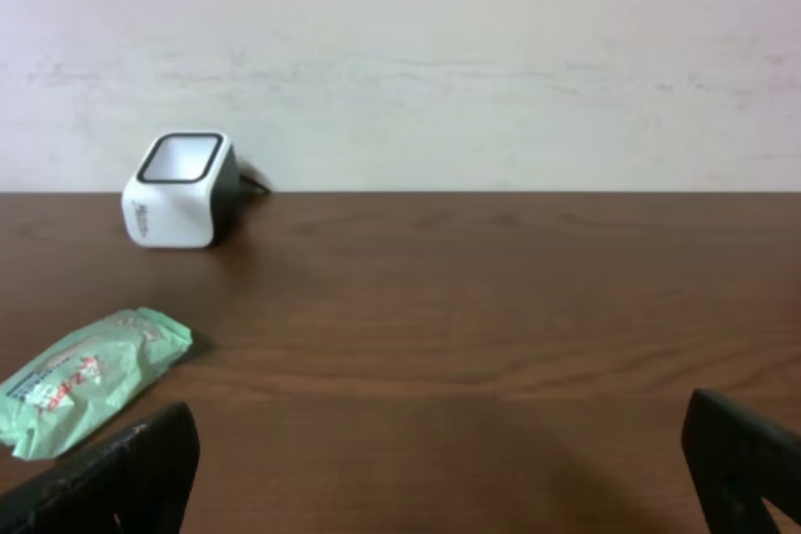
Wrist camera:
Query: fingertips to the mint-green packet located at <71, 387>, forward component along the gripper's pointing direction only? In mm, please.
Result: Approx. 154 mm.
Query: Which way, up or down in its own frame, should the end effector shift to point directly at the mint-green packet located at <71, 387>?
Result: Shift down.
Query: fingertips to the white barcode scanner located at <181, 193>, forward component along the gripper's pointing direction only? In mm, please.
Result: Approx. 373 mm.
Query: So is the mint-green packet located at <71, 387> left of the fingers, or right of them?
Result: Going by the photo, left.
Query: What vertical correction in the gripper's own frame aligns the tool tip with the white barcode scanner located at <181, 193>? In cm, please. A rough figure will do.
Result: It's 6 cm down.
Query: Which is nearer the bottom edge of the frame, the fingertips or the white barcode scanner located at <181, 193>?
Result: The fingertips are nearer the bottom of the frame than the white barcode scanner located at <181, 193>.
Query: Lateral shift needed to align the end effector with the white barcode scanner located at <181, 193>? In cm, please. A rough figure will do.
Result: My estimate is 24 cm left.
